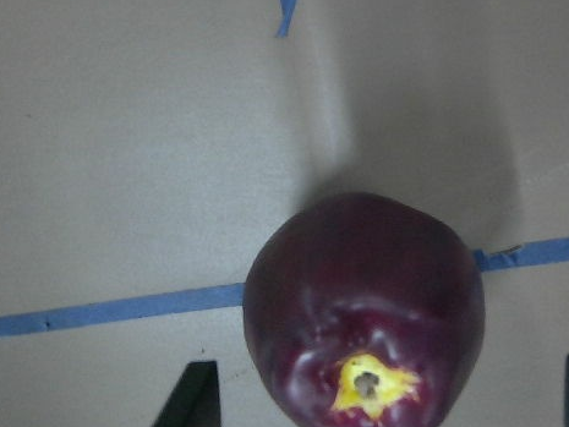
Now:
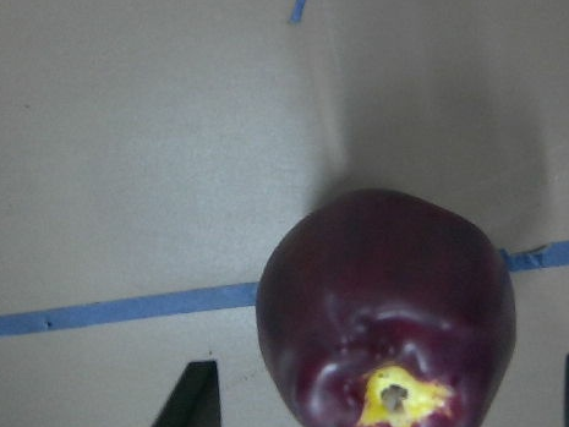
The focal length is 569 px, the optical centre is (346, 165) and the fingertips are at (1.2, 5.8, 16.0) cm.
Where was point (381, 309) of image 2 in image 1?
[353, 301]
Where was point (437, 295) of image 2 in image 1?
[406, 288]
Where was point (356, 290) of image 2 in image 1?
[331, 284]
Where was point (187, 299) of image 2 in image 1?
[181, 299]
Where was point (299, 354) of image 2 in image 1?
[278, 344]
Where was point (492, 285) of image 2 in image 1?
[461, 279]
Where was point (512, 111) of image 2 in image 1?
[486, 120]
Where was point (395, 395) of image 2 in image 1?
[368, 382]
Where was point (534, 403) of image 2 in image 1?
[512, 396]
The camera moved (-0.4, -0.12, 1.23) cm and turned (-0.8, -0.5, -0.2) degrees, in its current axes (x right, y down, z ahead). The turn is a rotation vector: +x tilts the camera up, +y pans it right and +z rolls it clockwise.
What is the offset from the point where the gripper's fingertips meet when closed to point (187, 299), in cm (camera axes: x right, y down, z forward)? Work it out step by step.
Match in image 1: (181, 299)
Lens distortion: small
Without the rotation = (181, 299) rotated by (0.8, 0.5, 0.2) degrees = (186, 290)
Shift in y = 290 - 299 = -9 px, too small to triangulate
Depth by eye ≈ 22.9 cm
Right of the camera = (x - centre x) * depth / focal length = (187 - 346) * 22.9 / 569 = -6.4 cm
Down from the camera = (y - centre y) * depth / focal length = (299 - 165) * 22.9 / 569 = 5.4 cm
From the fingertips = (right, down, depth) - fingertips = (-6.4, 5.4, 22.9) - (1.2, 5.8, 16.0) = (-7.6, -0.4, 6.9) cm
Would the fingertips close on that exact spot? no
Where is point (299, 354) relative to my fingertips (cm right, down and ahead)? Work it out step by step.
Match in image 1: (278, 344)
Lens distortion: small
Without the rotation = (278, 344) rotated by (0.8, 0.5, 0.2) degrees = (283, 335)
Shift in y = 335 - 354 = -19 px
Pixels from centre = 335 - 165 = 170 px
Depth = (focal length * move down - pixels from centre * move ahead) / shift = (569 * (-0.12) - 170 * 1.23) / (-19) = (-68.28 - 209.1) / (-19) = -277.38 / (-19) = 14.6 cm
Right of the camera = (x - centre x) * depth / focal length = (299 - 346) * 14.6 / 569 = -1.2 cm
Down from the camera = (y - centre y) * depth / focal length = (354 - 165) * 14.6 / 569 = 4.8 cm
From the fingertips = (right, down, depth) - fingertips = (-1.2, 4.8, 14.6) - (1.2, 5.8, 16.0) = (-2.4, -1.0, -1.4) cm
Would the fingertips close on that exact spot? maybe
